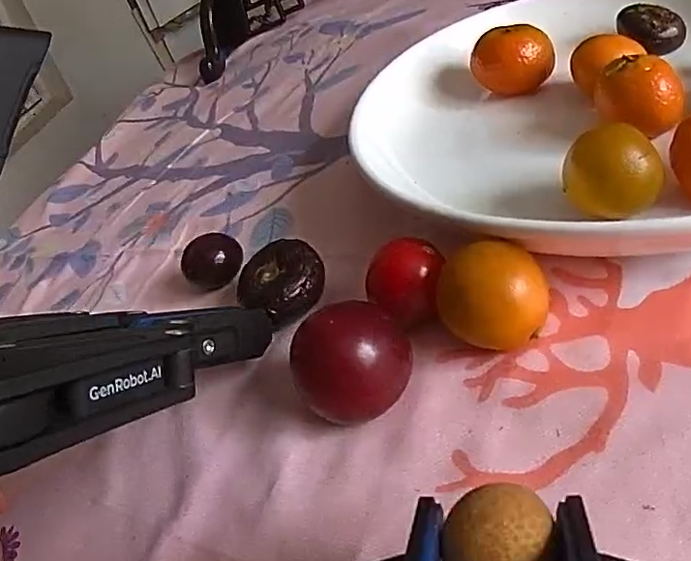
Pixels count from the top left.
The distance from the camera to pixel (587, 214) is 20.8 centimeters.
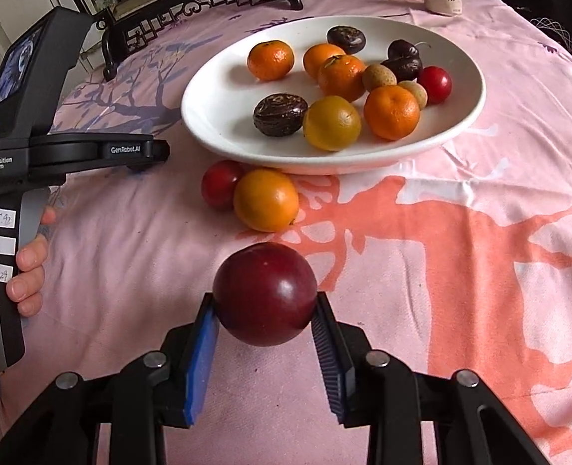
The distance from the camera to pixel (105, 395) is 6.1 centimeters.
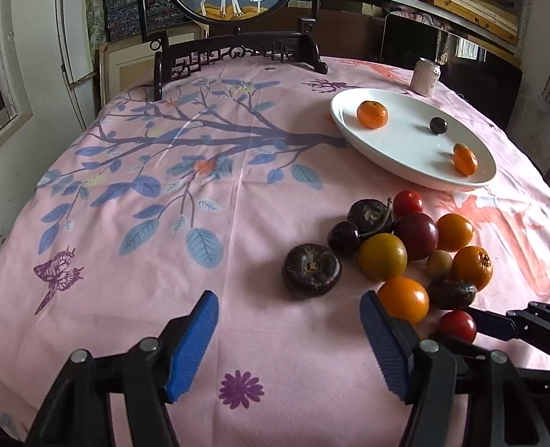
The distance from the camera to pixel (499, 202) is 25.1 centimeters.
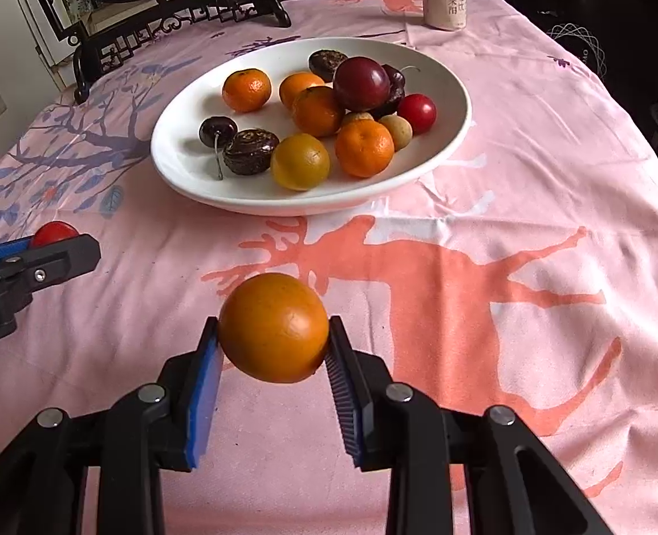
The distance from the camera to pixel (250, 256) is 20.9 centimeters.
